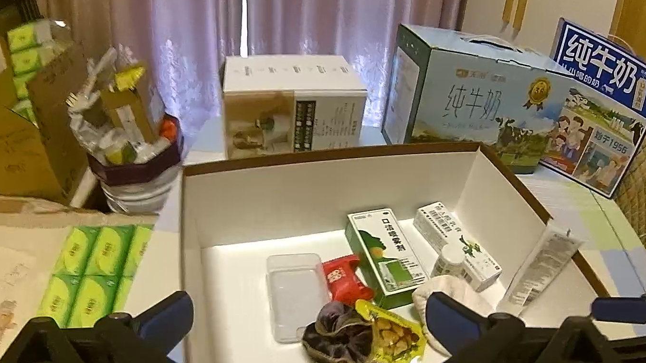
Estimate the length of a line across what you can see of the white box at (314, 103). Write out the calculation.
Physical size ≈ 17.7 cm
Edge pixels: (224, 108), (365, 101)
Size in the image = sqrt((365 - 224)^2 + (108 - 101)^2) = 141 px
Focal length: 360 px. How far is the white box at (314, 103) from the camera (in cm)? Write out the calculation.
Distance = focal length * physical size / size in the image = 360 * 17.7 / 141 = 45.2 cm
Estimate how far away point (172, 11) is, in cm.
119.5
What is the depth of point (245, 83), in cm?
42.4
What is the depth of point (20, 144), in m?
0.712
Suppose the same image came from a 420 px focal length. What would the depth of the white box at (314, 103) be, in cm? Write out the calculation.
Distance = focal length * physical size / size in the image = 420 * 17.7 / 141 = 52.7 cm
